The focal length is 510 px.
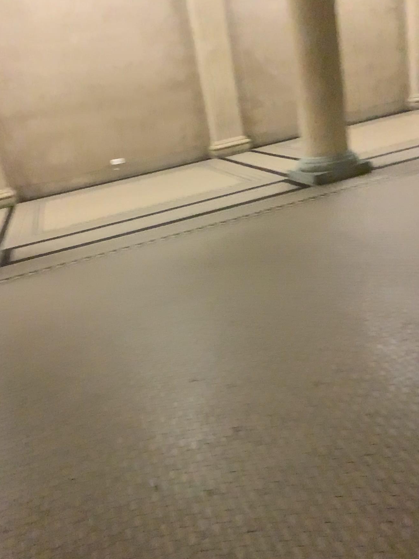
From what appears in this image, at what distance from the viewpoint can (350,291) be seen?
3107 mm

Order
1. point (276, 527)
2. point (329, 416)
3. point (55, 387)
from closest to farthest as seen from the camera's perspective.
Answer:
point (276, 527)
point (329, 416)
point (55, 387)

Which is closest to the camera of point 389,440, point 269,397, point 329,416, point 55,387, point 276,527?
point 276,527

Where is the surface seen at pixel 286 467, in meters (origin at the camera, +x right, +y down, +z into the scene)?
(0.28, 0.68, 1.90)

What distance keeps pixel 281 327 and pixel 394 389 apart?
0.81 metres

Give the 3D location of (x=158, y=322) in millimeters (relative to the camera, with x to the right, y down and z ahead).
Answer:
(-321, 270, 3229)

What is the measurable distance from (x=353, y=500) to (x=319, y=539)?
188 mm

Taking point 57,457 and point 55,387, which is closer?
point 57,457

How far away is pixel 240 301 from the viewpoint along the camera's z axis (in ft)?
10.8

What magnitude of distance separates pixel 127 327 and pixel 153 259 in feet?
4.12

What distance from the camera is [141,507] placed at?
184 centimetres

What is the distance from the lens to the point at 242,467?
193 centimetres

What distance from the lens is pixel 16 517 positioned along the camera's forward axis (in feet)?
6.25

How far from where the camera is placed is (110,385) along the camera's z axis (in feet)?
8.66

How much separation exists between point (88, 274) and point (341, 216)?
2269 mm

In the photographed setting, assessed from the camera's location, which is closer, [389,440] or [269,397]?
[389,440]

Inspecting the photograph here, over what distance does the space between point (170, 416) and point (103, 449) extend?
0.32 meters

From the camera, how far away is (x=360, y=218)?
4.37 m

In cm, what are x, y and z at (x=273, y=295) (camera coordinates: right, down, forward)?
(41, 10, 326)

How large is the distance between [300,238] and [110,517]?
2.87 metres

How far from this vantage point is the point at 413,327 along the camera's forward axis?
2615mm

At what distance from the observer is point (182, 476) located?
6.36 feet
